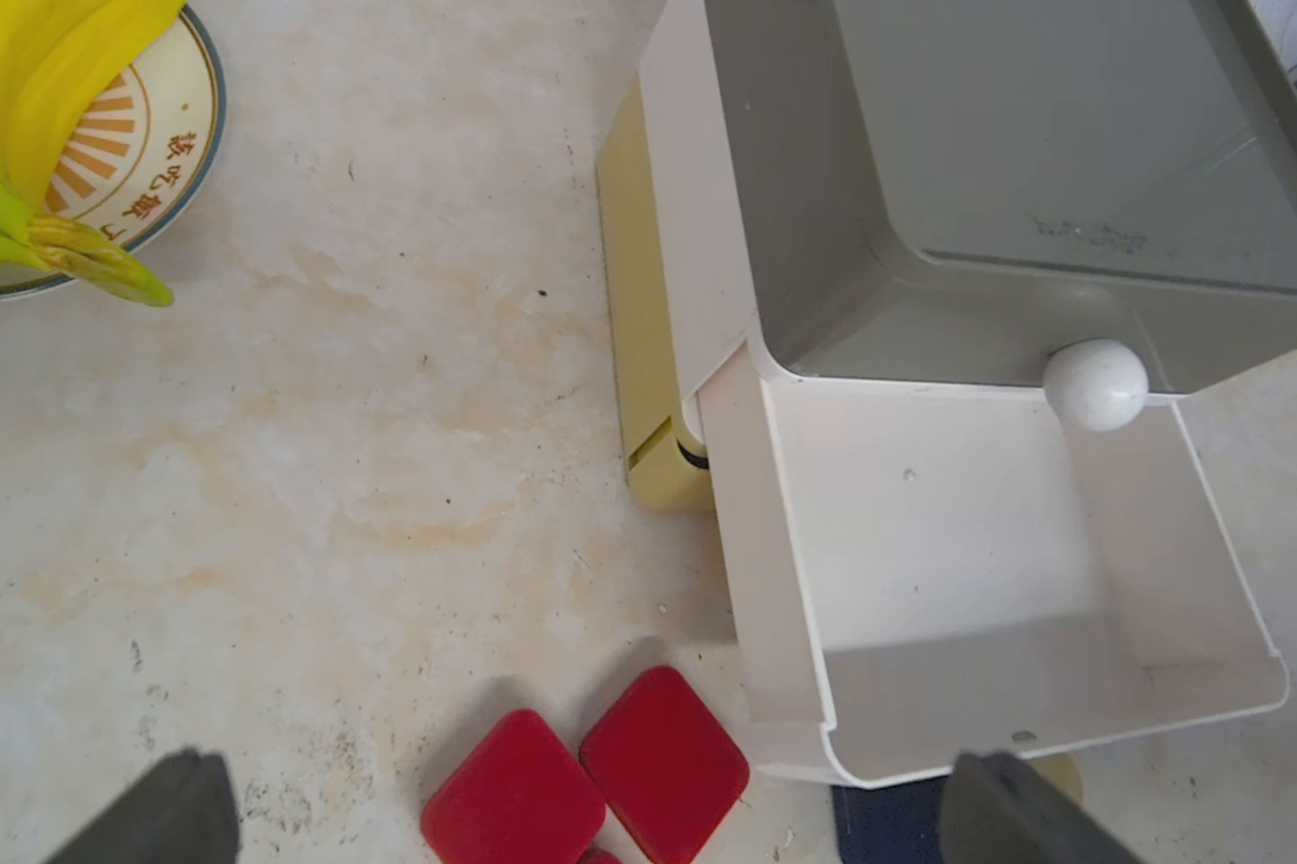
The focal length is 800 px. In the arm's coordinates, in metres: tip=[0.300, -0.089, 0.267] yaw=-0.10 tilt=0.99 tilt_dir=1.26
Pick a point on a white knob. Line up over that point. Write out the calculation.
White knob: at (1097, 377)
Going straight down, the gripper lands at: (376, 778)
Gap right in the picture ≈ 0.195 m
Gap up in the picture ≈ 0.102 m
Picture right, in the arm's axes = (cos(yaw), sin(yaw)) = (cos(-0.10), sin(-0.10)) = (0.995, -0.100)
Picture up, in the arm's axes = (-sin(yaw), cos(yaw)) = (0.100, 0.995)
Move = gap right · picture right + gap up · picture up = 0.195 · (0.995, -0.100) + 0.102 · (0.100, 0.995) = (0.204, 0.082) m
Target = tip + move = (0.300, -0.089) + (0.204, 0.082) = (0.504, -0.007) m
Length of the move = √(0.204² + 0.082²) = 0.220 m
Lined up before the move (within 0.02 m)? 0.220 ≥ 0.02, so no
